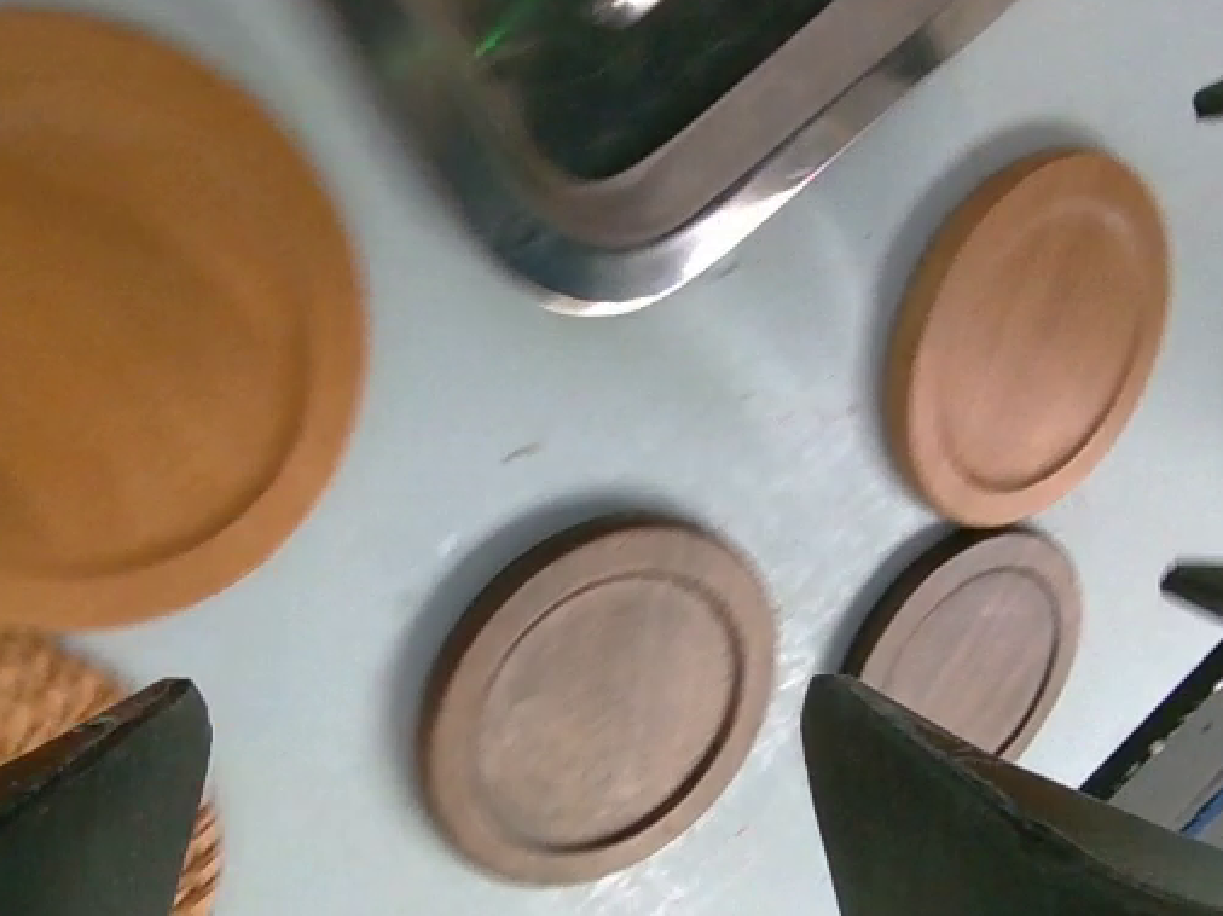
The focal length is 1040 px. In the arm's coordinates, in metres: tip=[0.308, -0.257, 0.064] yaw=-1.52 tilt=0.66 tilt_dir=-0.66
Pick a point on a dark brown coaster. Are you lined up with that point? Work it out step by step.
Dark brown coaster: pixel (607, 658)
Going straight down, the gripper lands at: (370, 571)
Gap right in the picture ≈ 0.052 m
Gap up in the picture ≈ -0.029 m
Picture right, in the arm's axes = (cos(yaw), sin(yaw)) = (cos(-1.52), sin(-1.52)) = (0.051, -0.999)
Picture up, in the arm's axes = (-sin(yaw), cos(yaw)) = (0.999, 0.051)
Move = gap right × picture right + gap up × picture up = 0.052 × (0.051, -0.999) + (-0.029) × (0.999, 0.051) = (-0.026, -0.053) m
New position = tip + move = (0.308, -0.257) + (-0.026, -0.053) = (0.282, -0.310) m
Length of the move = √((-0.026)² + (-0.053)²) = 0.059 m
Lined up (within 0.02 m)? 0.059 ≥ 0.02, so no
